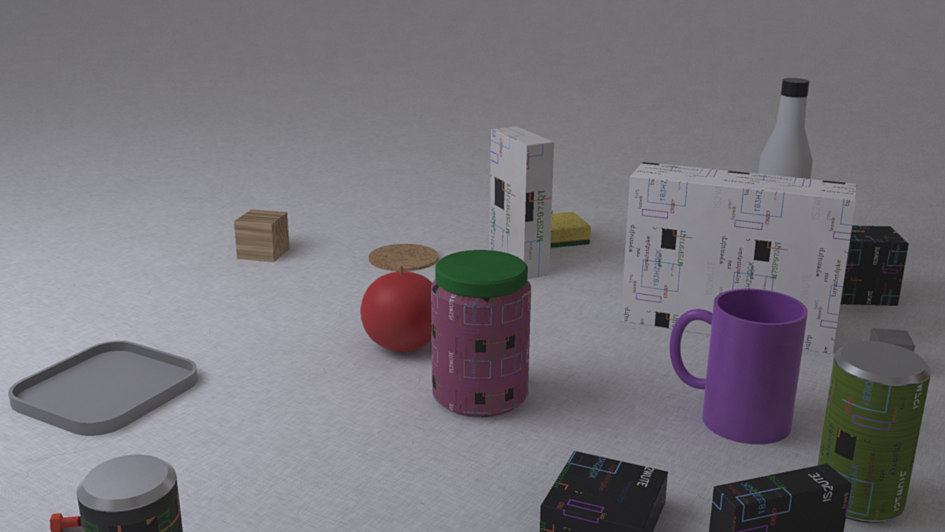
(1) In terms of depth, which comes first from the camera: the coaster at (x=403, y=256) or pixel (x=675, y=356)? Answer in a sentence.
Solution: In the comparison between the coaster at (x=403, y=256) and pixel (x=675, y=356), the closer to the camera is pixel (x=675, y=356).
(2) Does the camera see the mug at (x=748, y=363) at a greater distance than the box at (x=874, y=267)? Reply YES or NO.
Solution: NO
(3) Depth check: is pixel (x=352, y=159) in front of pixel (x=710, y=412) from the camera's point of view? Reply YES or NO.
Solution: NO
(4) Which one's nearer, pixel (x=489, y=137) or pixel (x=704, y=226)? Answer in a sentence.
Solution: Pixel (x=489, y=137) and pixel (x=704, y=226) differ in depth, and the closer of them is pixel (x=704, y=226).
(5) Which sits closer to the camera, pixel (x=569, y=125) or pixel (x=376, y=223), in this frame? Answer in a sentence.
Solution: Between pixel (x=569, y=125) and pixel (x=376, y=223), the lens is nearest to pixel (x=376, y=223).
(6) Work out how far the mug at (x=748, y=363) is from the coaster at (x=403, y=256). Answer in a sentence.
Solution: The distance from the mug at (x=748, y=363) to the coaster at (x=403, y=256) is 53.6 cm.
